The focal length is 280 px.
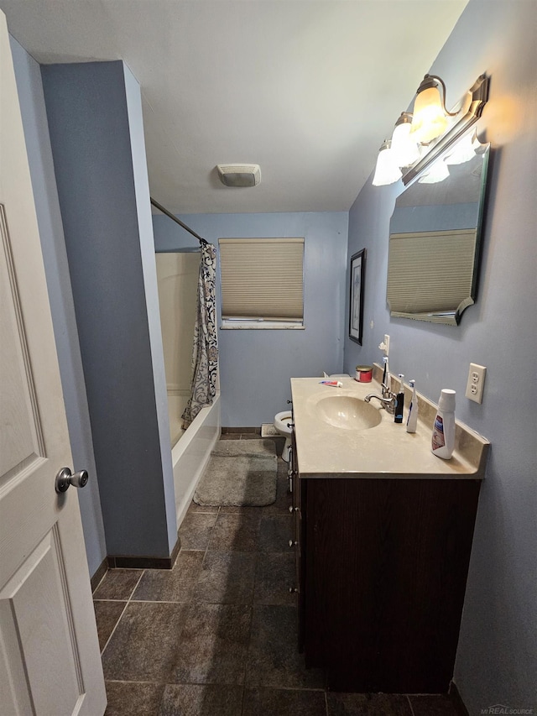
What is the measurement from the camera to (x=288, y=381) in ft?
9.86

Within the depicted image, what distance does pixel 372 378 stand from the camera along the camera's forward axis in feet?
6.17

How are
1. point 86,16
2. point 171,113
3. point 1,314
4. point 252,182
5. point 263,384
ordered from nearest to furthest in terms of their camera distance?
point 1,314 < point 86,16 < point 171,113 < point 252,182 < point 263,384

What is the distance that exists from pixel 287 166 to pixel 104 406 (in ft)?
6.02

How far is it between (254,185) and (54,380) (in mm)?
1931

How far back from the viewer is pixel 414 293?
128cm

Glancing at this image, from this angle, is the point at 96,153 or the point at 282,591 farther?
the point at 282,591

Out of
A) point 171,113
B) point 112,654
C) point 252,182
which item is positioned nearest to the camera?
point 112,654

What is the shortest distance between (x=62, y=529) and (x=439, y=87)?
1.83 meters

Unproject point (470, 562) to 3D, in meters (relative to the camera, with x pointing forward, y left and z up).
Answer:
(0.89, -0.65, -0.66)

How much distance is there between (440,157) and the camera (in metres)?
1.03

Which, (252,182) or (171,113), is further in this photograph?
(252,182)

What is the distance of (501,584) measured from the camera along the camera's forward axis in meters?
0.77

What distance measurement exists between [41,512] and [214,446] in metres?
2.14

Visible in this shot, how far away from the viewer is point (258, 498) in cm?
205

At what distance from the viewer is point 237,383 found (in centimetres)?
303

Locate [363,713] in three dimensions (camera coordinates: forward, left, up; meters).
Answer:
(0.97, -0.33, -1.24)

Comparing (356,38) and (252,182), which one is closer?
(356,38)

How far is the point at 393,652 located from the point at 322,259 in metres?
2.70

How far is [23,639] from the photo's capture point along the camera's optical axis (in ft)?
2.06

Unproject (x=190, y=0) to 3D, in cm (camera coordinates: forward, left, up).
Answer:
(86, 24, 110)

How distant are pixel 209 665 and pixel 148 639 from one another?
0.30 m

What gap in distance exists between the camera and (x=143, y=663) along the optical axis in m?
1.11
